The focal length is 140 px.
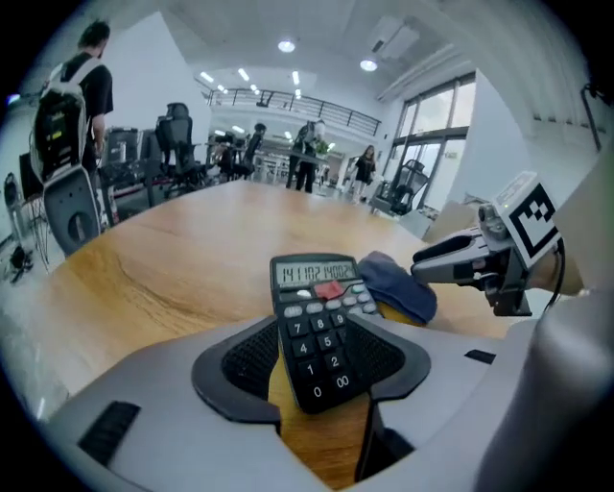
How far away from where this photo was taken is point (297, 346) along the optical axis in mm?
98

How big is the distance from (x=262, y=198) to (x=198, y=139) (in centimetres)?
464.5

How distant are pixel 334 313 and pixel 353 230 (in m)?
0.38

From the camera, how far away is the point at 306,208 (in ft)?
1.87

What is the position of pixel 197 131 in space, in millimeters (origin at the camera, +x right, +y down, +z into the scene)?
(-3097, -3093, 2743)

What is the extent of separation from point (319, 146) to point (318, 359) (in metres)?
1.81

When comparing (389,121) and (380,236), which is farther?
(389,121)

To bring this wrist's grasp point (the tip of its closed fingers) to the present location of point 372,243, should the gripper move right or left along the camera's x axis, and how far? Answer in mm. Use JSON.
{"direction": "right", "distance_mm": 173}

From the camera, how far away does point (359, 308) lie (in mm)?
135

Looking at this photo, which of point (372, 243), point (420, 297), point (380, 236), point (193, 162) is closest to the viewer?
point (420, 297)

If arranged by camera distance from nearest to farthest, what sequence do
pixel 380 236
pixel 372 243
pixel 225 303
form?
pixel 225 303 → pixel 372 243 → pixel 380 236

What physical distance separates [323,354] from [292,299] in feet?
0.18

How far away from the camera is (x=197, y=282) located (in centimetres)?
15.1

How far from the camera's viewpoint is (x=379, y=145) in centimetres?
479.6

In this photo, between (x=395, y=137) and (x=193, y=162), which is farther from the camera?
(x=395, y=137)

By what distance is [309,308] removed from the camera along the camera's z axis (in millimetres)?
125

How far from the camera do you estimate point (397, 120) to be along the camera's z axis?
391.3cm

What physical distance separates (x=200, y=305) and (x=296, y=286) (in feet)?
0.36

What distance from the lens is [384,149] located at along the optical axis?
4640 mm

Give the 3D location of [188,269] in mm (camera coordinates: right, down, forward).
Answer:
(-167, 34, 163)

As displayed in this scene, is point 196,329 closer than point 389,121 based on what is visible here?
Yes

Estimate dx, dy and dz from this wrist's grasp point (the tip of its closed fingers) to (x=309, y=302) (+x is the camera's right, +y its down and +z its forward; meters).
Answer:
(-0.009, 0.002, 0.023)

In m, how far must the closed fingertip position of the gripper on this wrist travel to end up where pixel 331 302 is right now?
0.03

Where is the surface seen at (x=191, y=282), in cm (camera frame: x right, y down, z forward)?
(-14.8, 4.8, 14.8)

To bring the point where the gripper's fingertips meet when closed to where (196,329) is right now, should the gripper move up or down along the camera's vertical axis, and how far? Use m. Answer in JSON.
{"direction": "down", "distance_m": 0.028}

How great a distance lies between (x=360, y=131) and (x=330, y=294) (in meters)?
6.83

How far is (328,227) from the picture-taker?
434 millimetres
